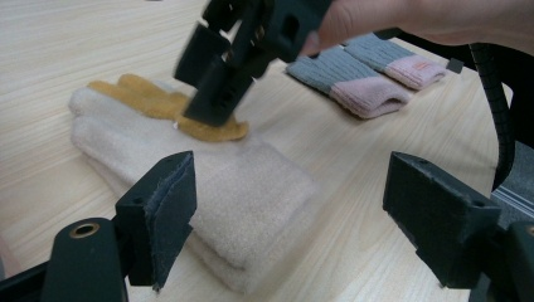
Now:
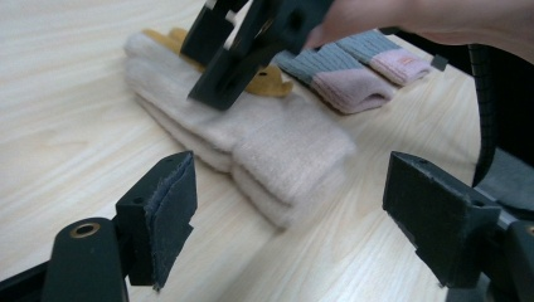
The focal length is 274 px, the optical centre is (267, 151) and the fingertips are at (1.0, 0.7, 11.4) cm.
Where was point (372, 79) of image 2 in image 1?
[387, 86]
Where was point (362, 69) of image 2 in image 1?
[377, 77]
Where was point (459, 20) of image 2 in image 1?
[461, 19]
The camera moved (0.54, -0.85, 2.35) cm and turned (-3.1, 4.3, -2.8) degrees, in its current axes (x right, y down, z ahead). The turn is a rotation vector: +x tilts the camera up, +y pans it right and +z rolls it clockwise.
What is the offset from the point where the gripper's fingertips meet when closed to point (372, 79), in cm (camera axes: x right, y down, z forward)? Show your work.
In image 1: (387, 86)
Lens distortion: small
With the camera's turn undone = (387, 86) rotated by (3.1, -4.3, 2.8) degrees = (368, 78)
Disparity in x = 368 - 372 = -4 px, too small to triangulate
Depth by eye ~ 27.9 cm
Right of the camera = (x - centre x) * depth / focal length = (372 - 267) * 27.9 / 274 = 10.7 cm
Down from the camera = (y - centre y) * depth / focal length = (79 - 151) * 27.9 / 274 = -7.3 cm
From the fingertips = (right, down, depth) - fingertips = (10.7, -7.3, 27.9) - (1.0, 0.7, 11.4) = (9.7, -8.0, 16.5) cm
Would closing now pinch that exact spot? no
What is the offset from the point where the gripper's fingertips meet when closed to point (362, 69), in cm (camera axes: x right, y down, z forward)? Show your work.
In image 1: (377, 77)
Lens distortion: small
With the camera's turn undone = (377, 77) rotated by (3.1, -4.3, 2.8) degrees = (359, 68)
Disparity in x = 359 - 362 = -3 px, too small to triangulate
Depth by eye ~ 30.2 cm
Right of the camera = (x - centre x) * depth / focal length = (362 - 267) * 30.2 / 274 = 10.5 cm
Down from the camera = (y - centre y) * depth / focal length = (69 - 151) * 30.2 / 274 = -9.0 cm
From the fingertips = (right, down, depth) - fingertips = (10.5, -9.0, 30.2) - (1.0, 0.7, 11.4) = (9.5, -9.7, 18.8) cm
Would closing now pinch that exact spot? no
